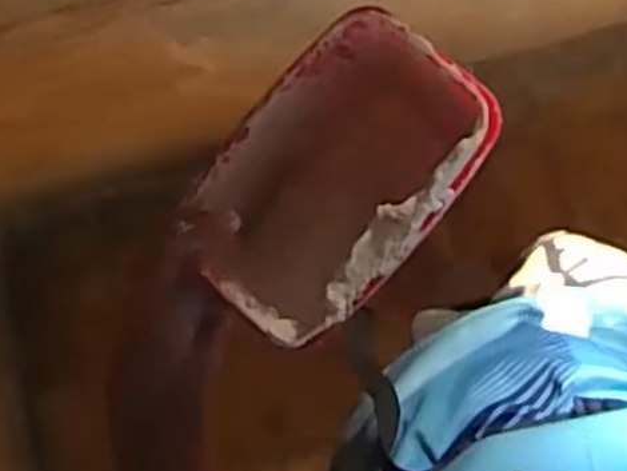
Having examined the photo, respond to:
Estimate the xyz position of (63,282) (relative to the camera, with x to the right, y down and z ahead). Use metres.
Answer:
(-0.427, 0.079, 1.603)

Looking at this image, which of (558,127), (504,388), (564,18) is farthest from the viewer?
(558,127)

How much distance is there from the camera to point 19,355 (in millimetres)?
1555

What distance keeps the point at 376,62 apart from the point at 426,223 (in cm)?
9.2

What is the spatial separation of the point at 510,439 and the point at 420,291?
1028mm

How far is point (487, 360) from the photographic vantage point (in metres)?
0.593

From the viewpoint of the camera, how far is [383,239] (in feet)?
1.427

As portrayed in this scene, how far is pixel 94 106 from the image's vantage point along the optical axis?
41.59 inches

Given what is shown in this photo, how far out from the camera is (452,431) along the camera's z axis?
22.03 inches

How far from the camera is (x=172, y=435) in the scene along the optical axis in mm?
499

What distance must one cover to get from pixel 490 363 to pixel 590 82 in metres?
0.988

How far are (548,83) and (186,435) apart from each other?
1.146 metres

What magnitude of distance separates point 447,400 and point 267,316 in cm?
18.2

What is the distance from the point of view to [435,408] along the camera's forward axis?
0.581 metres

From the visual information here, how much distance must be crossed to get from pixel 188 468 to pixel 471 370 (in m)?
0.193

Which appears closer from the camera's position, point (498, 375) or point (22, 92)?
point (498, 375)

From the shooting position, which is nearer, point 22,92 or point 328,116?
point 328,116

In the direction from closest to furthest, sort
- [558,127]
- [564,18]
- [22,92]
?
[22,92]
[564,18]
[558,127]

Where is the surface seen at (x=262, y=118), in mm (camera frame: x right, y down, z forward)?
(-25, -58, 456)

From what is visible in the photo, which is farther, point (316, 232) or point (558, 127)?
point (558, 127)

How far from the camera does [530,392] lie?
559mm

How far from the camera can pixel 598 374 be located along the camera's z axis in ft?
1.822

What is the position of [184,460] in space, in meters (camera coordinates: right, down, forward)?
(-0.068, 0.119, 0.502)
